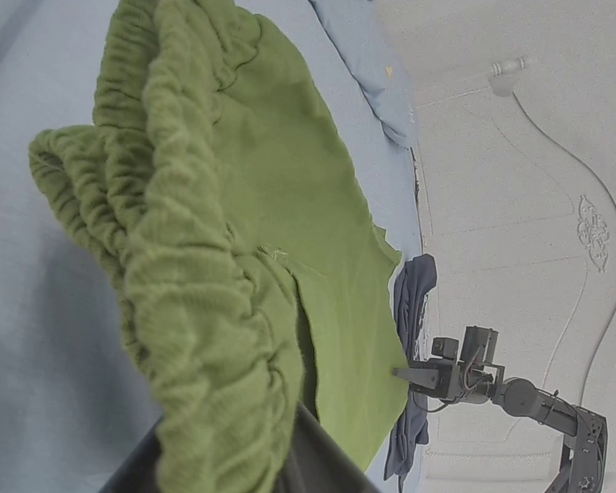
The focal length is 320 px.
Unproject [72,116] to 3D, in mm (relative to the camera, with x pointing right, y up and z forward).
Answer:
(-90, 51, 96)

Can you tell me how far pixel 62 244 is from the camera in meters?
0.09

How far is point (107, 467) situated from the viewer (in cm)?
9.5

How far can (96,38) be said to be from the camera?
0.10 meters

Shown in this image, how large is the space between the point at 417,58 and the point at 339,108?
126.2 centimetres

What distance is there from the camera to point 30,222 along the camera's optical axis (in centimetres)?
8.1

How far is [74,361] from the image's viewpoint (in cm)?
9.0

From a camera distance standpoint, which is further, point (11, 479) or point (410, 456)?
point (410, 456)

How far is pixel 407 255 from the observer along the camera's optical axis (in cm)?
77.6

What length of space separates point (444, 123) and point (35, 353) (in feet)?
4.36

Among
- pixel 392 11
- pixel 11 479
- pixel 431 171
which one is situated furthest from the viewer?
pixel 392 11

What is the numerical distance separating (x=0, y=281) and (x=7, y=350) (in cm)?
2.3

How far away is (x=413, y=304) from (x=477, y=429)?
1.659 feet

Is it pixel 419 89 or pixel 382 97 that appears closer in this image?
pixel 382 97

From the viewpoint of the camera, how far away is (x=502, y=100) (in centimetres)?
106.2

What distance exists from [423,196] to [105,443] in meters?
1.15

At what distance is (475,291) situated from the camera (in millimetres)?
942

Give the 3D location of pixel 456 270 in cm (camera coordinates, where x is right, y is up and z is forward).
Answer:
(46.9, -7.8, 98.9)

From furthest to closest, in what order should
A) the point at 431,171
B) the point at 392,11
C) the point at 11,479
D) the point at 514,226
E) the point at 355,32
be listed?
the point at 392,11
the point at 431,171
the point at 514,226
the point at 355,32
the point at 11,479

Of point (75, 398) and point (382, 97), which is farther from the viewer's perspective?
point (382, 97)

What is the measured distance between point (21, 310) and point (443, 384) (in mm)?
500

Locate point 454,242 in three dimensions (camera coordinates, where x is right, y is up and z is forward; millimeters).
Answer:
(477, 9, 1019)

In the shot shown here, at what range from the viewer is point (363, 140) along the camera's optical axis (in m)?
0.54
